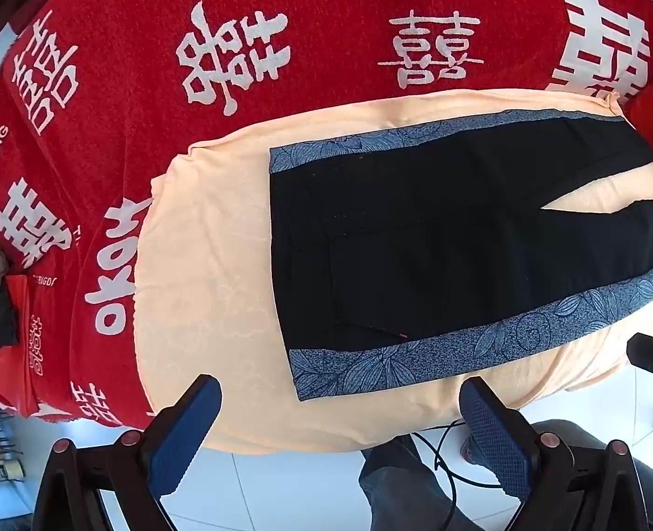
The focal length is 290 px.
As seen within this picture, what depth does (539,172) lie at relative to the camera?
1.085 ft

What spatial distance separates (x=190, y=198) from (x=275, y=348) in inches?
13.22

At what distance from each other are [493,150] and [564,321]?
0.269 metres

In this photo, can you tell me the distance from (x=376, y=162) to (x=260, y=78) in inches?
10.22

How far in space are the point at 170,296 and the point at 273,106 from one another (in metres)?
0.392

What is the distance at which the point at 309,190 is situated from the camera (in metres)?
0.421

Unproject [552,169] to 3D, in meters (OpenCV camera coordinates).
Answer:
(0.351, -0.163, 0.327)

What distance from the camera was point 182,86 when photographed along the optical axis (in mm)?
399

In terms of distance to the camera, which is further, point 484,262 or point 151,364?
point 151,364

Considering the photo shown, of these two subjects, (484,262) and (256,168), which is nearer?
(484,262)

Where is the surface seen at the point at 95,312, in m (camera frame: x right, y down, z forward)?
(-0.529, 0.089, 0.488)

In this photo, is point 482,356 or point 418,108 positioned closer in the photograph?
point 482,356

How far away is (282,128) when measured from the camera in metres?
0.499

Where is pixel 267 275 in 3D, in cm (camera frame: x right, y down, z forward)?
(-9.1, 1.5, 43.3)

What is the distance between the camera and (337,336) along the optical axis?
342 millimetres

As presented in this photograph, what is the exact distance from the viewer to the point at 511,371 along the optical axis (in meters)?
0.317

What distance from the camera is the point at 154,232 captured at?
0.500m

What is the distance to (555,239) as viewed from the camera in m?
0.272

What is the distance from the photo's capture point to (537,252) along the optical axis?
27.6cm

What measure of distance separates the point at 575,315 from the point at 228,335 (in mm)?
501

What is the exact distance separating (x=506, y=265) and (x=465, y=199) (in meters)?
0.111
